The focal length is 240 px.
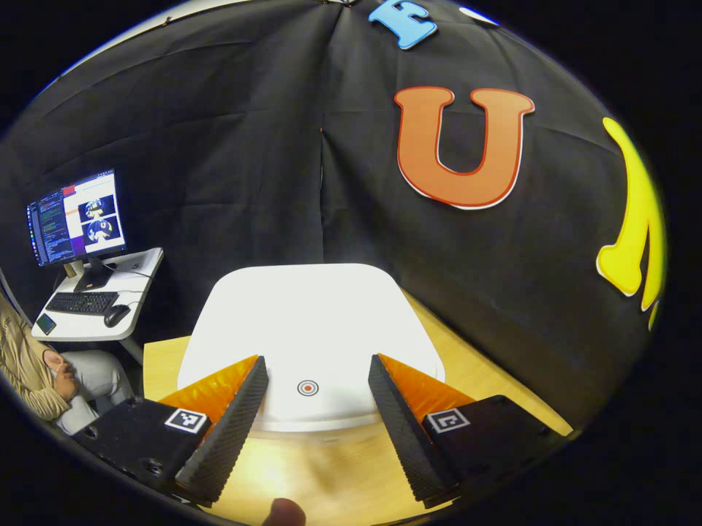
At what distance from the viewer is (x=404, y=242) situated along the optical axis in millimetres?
531

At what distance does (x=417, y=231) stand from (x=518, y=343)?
0.342m

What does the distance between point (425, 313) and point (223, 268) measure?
69.5cm

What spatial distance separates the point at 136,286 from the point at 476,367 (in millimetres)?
959

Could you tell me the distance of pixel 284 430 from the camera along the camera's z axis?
111 millimetres

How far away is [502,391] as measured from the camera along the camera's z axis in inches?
13.67

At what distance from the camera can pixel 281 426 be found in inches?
4.44

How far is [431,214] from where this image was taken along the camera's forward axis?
0.448 meters

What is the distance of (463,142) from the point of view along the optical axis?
1.116ft

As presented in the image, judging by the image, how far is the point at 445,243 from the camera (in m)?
0.443

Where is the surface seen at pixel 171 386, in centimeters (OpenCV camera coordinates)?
(-34.8, 27.9, 29.7)

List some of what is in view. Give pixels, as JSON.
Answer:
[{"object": "small white desk", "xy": [83, 324]}, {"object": "seated person", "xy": [23, 351]}]

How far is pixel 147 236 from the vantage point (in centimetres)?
58.9

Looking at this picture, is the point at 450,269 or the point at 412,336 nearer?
the point at 412,336

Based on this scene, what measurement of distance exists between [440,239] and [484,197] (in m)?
0.139

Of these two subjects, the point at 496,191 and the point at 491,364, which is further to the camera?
the point at 491,364

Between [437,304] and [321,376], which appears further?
[437,304]

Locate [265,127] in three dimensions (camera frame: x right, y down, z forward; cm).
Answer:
(-23.5, -45.2, 53.9)
